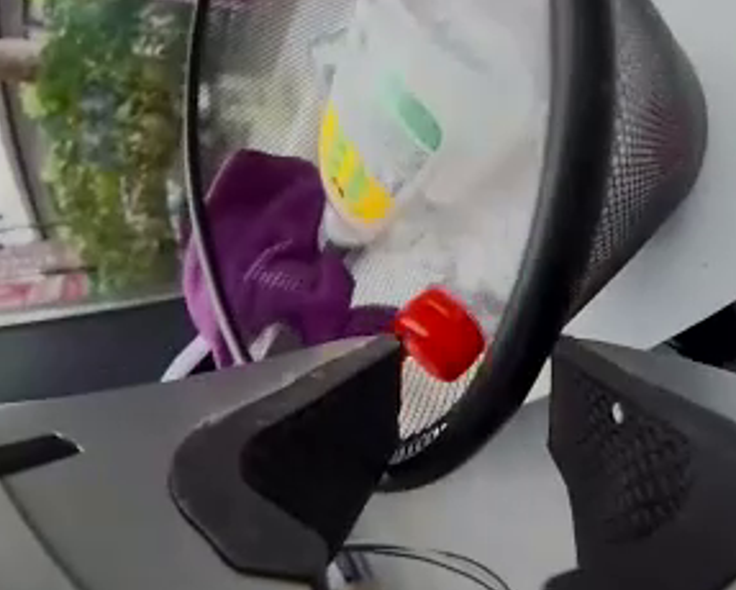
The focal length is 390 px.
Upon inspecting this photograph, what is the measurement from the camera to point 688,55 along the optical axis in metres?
0.165

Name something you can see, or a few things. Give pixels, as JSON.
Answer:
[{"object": "trash bin", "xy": [650, 116]}]

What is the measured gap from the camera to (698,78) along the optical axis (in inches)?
6.53

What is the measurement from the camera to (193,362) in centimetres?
25.5

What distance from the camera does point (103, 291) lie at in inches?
23.47

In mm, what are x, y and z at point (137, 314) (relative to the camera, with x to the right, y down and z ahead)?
(-362, 48, 616)

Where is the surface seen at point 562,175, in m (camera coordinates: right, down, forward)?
(0.038, -0.022, 0.067)

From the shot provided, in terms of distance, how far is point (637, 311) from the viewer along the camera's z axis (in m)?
0.259

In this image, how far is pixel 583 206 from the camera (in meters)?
0.068

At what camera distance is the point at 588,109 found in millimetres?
60

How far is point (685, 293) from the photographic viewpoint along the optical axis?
22.4cm
